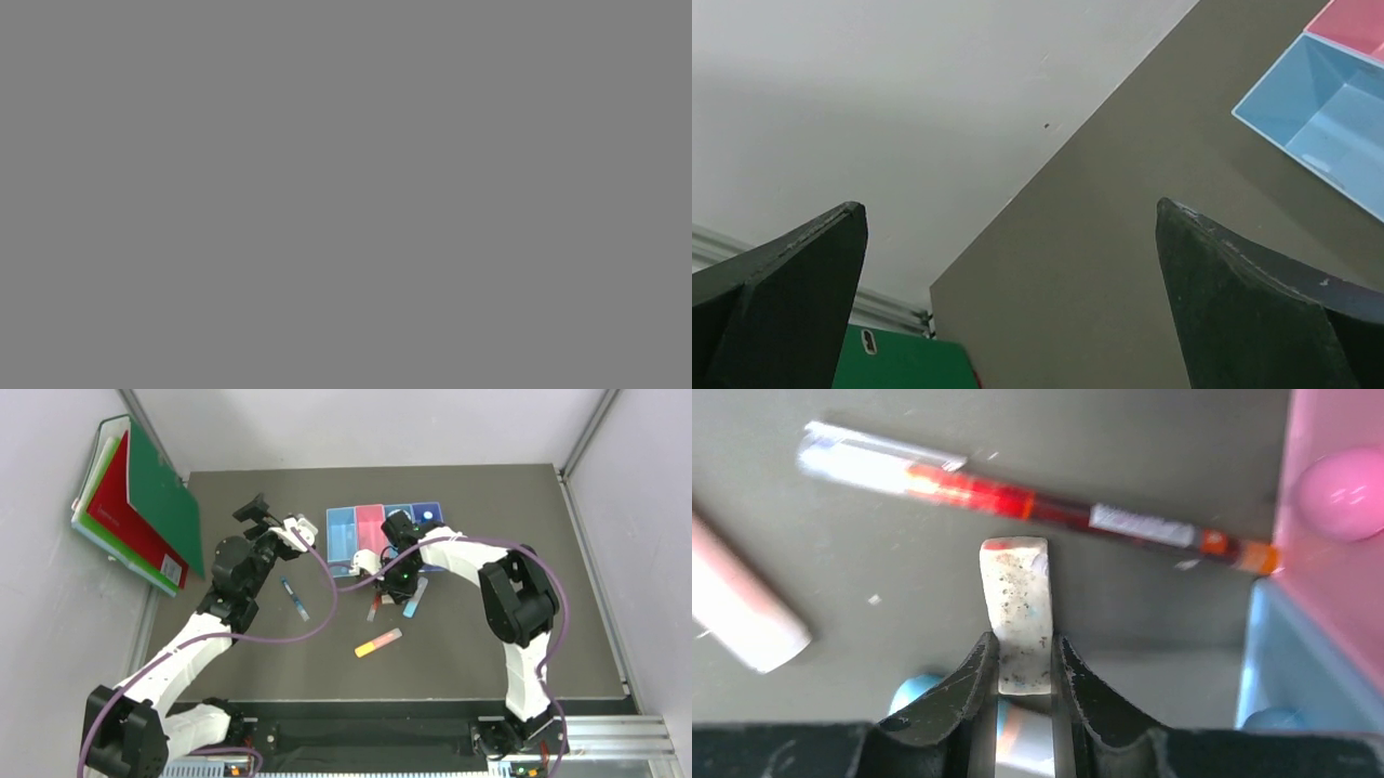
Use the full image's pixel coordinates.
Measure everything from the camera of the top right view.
How deep is the pink bin at [1372, 11] relative to the fingertips, in the gripper's pointing direction? About 0.228 m, forward only.
Does the TCP fall short of the light-blue bin at [1346, 140] after 0.39 m along its heading? Reply YES or NO. NO
The light-blue bin at [1346, 140] sideways from the fingers: how far? I'd say 0.247 m to the right.
What lateral offset separates the pink bin at [1372, 11] from the gripper's fingertips? 0.264 m to the right.
